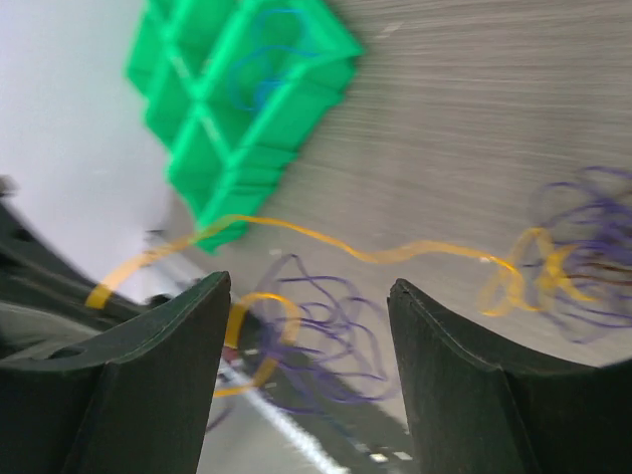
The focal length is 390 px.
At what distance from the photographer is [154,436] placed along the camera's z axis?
0.269 feet

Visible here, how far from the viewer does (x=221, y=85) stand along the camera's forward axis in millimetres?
468

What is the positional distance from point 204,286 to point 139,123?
69.6cm

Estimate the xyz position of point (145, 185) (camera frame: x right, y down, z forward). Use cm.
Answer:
(-33.5, -10.1, 76.7)

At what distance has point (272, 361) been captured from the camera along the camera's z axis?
1.757ft

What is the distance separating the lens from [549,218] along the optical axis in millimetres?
295

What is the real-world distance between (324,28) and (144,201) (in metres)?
0.539

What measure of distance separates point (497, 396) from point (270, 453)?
570 millimetres

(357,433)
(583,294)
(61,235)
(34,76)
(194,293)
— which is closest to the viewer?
(194,293)

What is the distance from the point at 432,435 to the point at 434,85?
32.7 cm

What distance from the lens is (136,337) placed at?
8.5 cm

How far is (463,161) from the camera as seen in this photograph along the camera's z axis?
1.109 feet

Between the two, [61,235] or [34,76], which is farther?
[61,235]

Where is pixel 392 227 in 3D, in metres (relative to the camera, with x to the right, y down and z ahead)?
(0.076, -0.010, 0.392)

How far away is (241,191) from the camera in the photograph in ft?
1.562

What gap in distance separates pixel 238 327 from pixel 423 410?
50.8 centimetres

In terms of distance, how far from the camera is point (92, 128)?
671 mm

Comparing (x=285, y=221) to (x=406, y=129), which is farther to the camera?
(x=285, y=221)

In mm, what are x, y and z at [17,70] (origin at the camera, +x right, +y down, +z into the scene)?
(-445, -248, 579)

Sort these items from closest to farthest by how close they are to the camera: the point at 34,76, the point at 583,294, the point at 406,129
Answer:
1. the point at 583,294
2. the point at 406,129
3. the point at 34,76

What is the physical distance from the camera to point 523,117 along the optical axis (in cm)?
30.4

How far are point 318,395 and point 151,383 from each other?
43.0 cm
